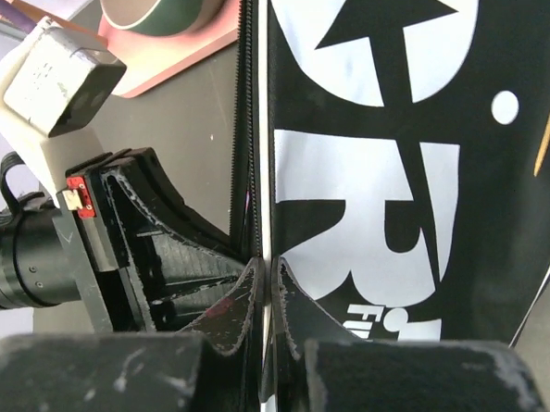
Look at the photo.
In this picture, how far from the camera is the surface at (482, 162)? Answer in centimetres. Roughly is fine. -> roughly 18 centimetres
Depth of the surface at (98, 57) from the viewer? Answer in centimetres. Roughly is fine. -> roughly 16 centimetres
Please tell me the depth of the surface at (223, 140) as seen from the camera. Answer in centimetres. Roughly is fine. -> roughly 40 centimetres
